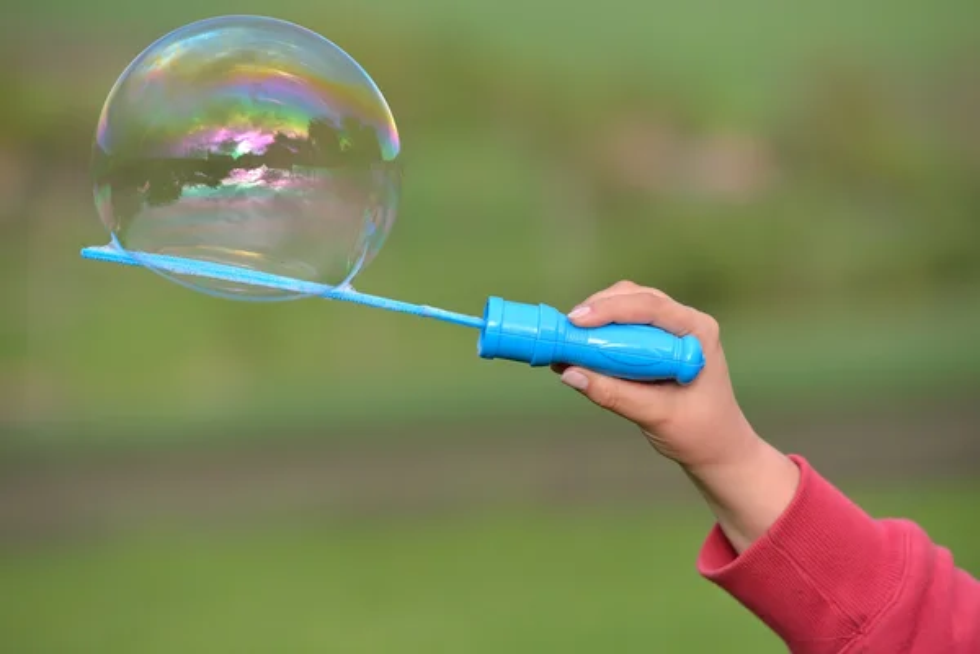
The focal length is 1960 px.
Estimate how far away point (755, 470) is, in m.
0.892
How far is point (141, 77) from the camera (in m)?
0.927
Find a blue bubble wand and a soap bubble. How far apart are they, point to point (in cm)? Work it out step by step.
Blue bubble wand: pixel (494, 327), depth ~ 82.8 cm
Soap bubble: pixel (247, 154), depth ~ 91.8 cm
Difference in the image plane ~ 14.1 cm
Depth difference = 91.8 - 82.8 = 9.0 cm
Distance = sqrt(difference in the image plane**2 + depth difference**2) = sqrt(14.1**2 + 9.0**2) = 16.7 cm
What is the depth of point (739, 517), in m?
0.895
